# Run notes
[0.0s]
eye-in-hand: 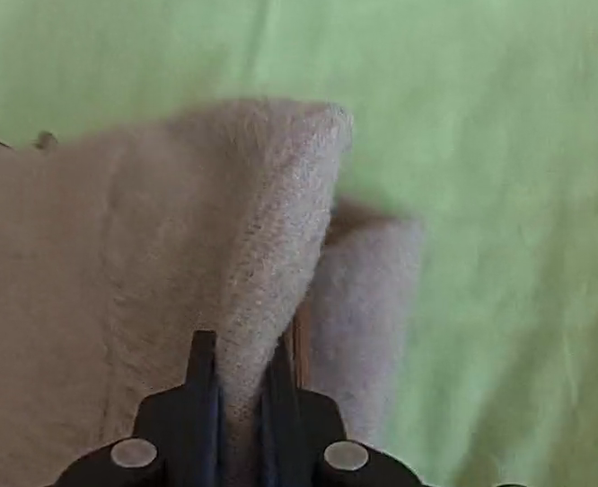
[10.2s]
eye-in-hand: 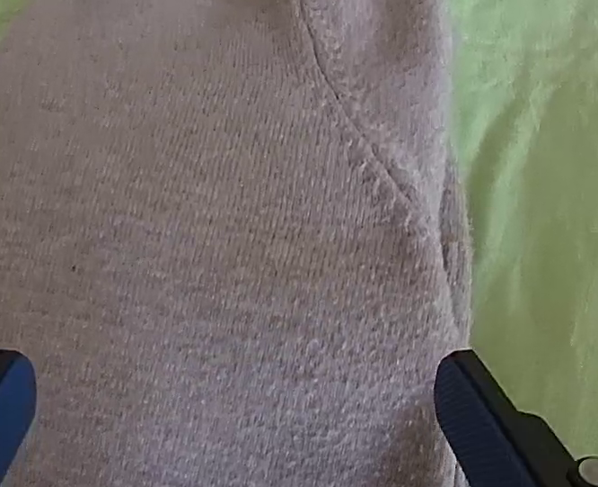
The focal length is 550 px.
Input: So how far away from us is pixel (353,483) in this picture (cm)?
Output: 15 cm
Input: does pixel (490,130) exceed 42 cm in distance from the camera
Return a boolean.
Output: False
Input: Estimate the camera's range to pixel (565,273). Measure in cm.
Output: 20 cm
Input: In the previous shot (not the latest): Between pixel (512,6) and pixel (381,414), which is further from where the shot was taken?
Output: Pixel (512,6)
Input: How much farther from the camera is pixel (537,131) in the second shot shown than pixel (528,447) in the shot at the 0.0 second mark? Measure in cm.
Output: 11 cm
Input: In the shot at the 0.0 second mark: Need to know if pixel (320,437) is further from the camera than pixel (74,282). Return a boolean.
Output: False
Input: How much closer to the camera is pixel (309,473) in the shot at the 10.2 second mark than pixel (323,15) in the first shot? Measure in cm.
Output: 5 cm
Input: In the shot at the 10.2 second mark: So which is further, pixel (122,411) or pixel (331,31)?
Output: Pixel (331,31)
